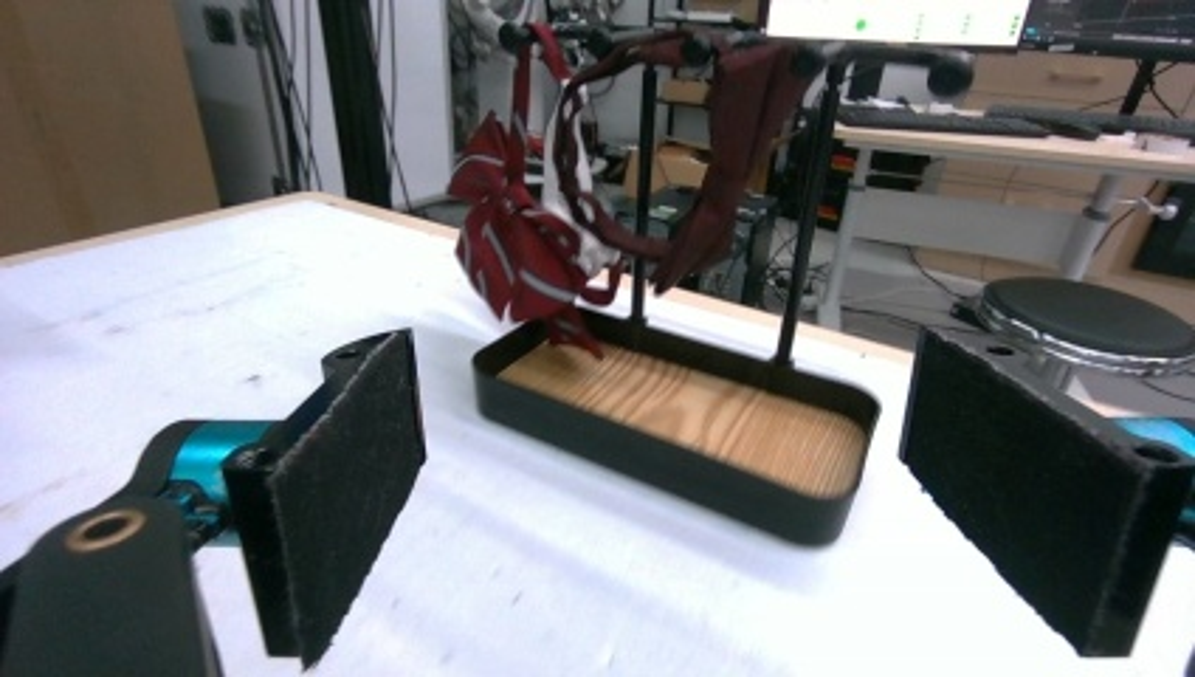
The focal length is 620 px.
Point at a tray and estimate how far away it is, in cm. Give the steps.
Pixel: (722, 427)
Edge pixels: (476, 362), (860, 474)
Size in the image = sqrt((860 - 476)^2 + (474 - 362)^2) = 400 px
True size: about 20.2 cm
Depth = focal length * true size / size in the image = 620 * 20.2 / 400 = 31.3 cm
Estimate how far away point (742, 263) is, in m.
1.757
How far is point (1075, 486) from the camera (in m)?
0.069
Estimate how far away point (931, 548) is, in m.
0.262
